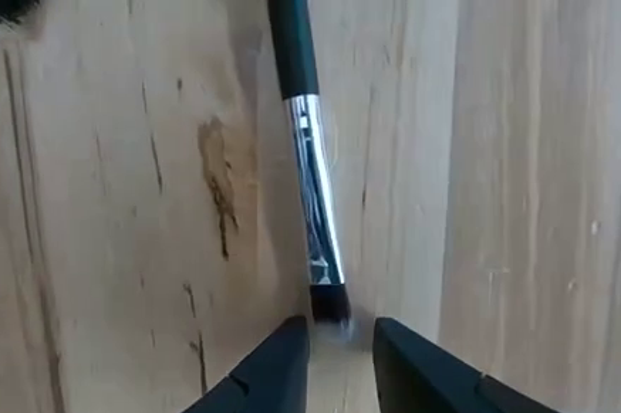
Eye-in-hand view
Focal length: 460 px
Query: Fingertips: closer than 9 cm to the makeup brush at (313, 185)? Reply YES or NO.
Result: YES
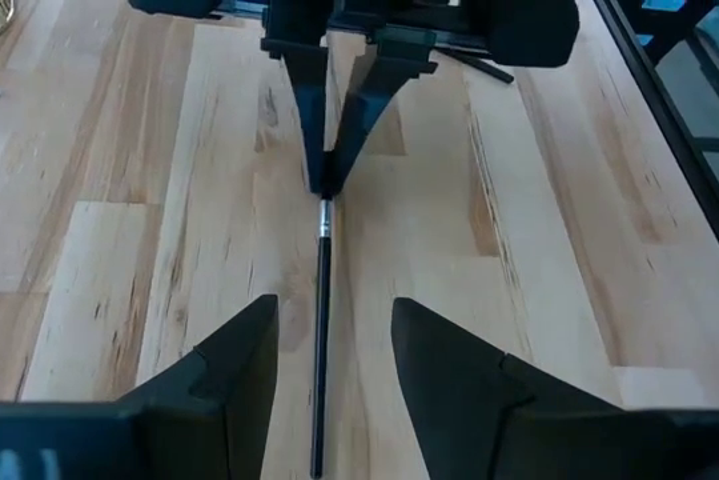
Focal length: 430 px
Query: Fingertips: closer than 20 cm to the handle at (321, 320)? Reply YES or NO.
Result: YES
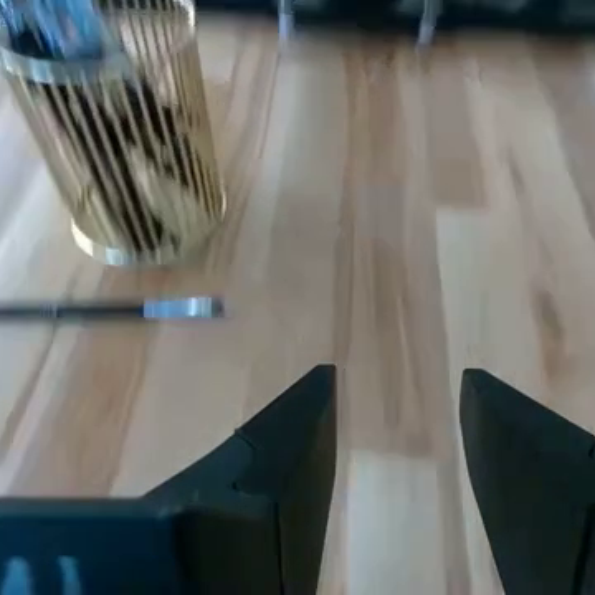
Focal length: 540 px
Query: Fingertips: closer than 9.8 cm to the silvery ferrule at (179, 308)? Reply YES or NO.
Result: NO
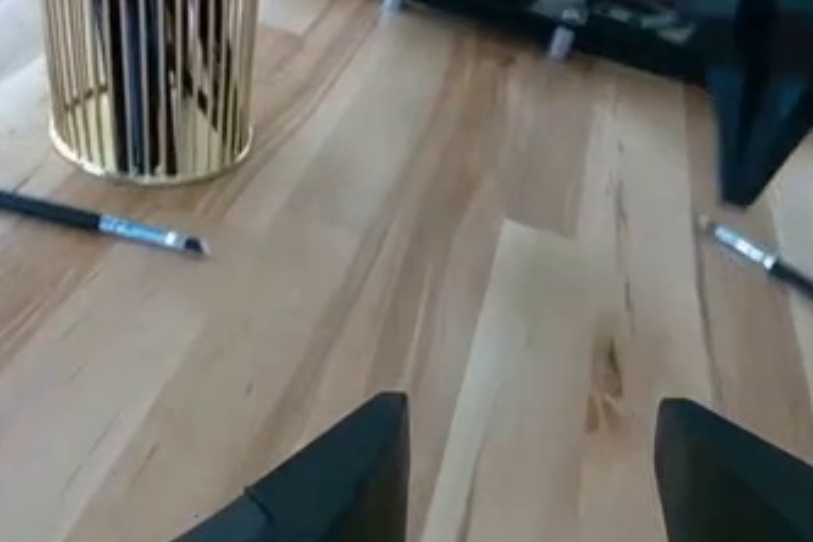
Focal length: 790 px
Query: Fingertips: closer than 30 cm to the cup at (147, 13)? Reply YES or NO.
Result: YES
